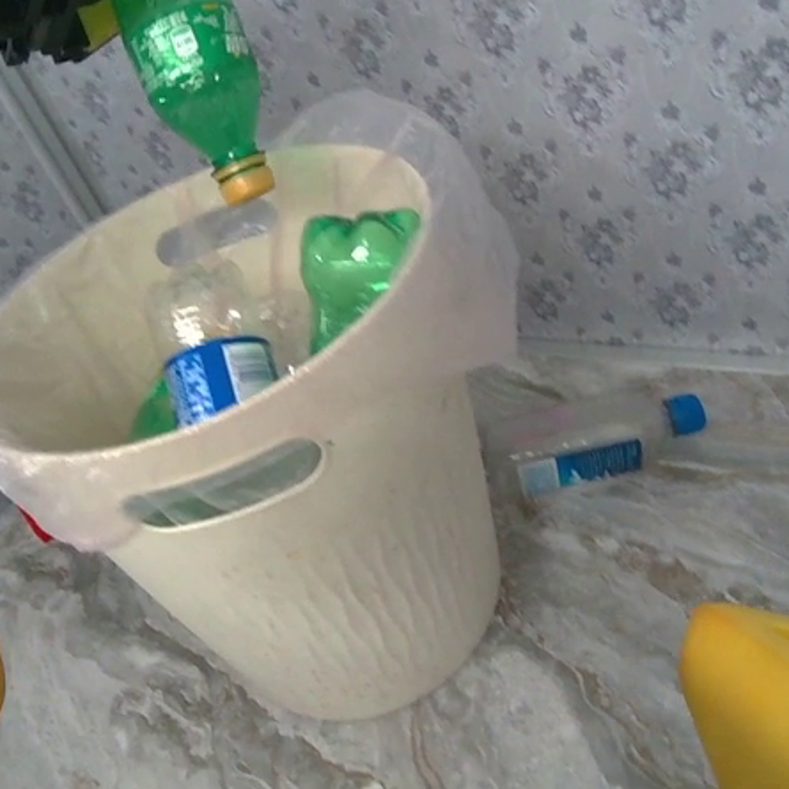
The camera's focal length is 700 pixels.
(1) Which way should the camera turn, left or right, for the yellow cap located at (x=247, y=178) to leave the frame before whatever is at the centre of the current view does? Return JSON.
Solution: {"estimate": "right"}
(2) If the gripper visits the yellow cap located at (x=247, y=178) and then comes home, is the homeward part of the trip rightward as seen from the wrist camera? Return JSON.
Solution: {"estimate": "yes"}
